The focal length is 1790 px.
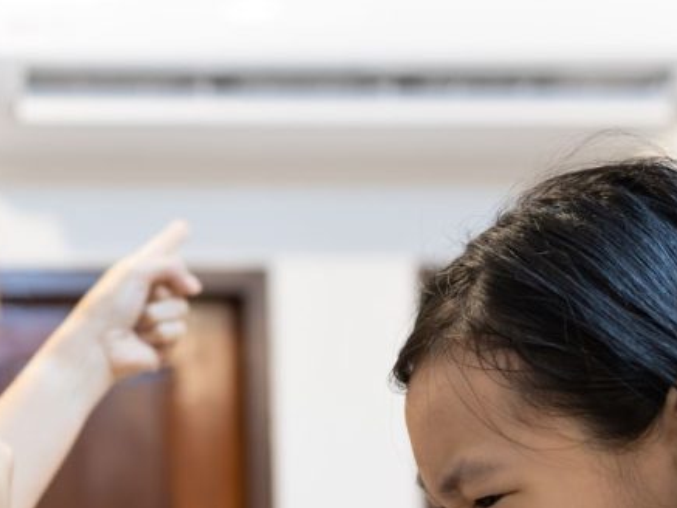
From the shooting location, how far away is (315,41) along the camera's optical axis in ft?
9.88

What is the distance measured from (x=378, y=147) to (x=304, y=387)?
18.9 inches

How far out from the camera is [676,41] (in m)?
3.07

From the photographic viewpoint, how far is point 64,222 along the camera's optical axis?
11.0 feet

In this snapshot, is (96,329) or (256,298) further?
(256,298)

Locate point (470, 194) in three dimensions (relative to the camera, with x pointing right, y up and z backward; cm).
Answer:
(25, 11, -349)

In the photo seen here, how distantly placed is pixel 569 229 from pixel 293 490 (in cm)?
220

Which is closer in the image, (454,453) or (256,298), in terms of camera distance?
(454,453)

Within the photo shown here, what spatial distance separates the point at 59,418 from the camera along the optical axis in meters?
1.41

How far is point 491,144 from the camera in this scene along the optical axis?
3.31 metres

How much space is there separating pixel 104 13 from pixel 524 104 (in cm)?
75

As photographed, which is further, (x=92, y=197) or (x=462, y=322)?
(x=92, y=197)

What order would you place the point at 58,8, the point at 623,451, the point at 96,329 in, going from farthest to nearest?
1. the point at 58,8
2. the point at 96,329
3. the point at 623,451

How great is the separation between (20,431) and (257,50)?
169 centimetres

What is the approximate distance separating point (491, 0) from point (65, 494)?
123 centimetres

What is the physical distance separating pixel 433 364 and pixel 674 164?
0.22 metres

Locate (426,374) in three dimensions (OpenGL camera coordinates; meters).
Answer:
(0.06, -0.08, -1.27)

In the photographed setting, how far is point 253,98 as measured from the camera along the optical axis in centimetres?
312

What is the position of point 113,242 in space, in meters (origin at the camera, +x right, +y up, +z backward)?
(-0.42, 0.02, -3.37)

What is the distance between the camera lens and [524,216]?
129 cm

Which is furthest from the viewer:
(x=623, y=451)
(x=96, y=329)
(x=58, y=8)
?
(x=58, y=8)

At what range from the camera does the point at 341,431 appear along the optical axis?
3.40 meters

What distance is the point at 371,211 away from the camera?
136 inches
